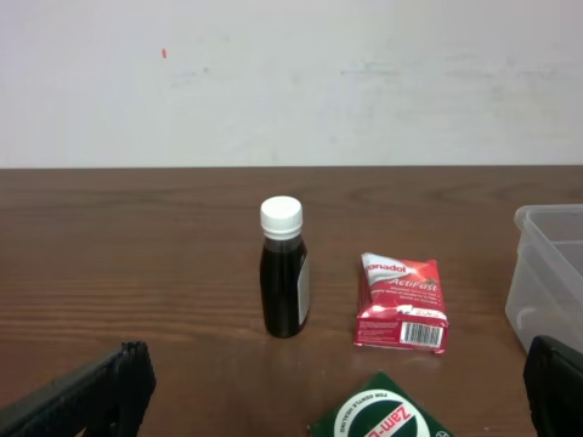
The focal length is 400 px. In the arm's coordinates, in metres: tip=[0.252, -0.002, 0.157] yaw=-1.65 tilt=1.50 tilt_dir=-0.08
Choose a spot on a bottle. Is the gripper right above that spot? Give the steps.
Bottle: pixel (284, 284)
Where the gripper would land: below the image
Gap right in the image ≈ -0.029 m
Gap up in the image ≈ 0.163 m
Image right, in the arm's axes = (cos(yaw), sin(yaw)) = (cos(-1.65), sin(-1.65)) = (-0.079, -0.997)
Image up, in the arm's axes = (-sin(yaw), cos(yaw)) = (0.997, -0.079)
Move = gap right × image right + gap up × image up = -0.029 × (-0.079, -0.997) + 0.163 × (0.997, -0.079) = (0.165, 0.016) m
New position = tip + move = (0.252, -0.002) + (0.165, 0.016) = (0.417, 0.014) m
Distance to move = √(0.165² + 0.016²) = 0.166 m
Lined up (within 0.02 m)? 0.166 ≥ 0.02, so no
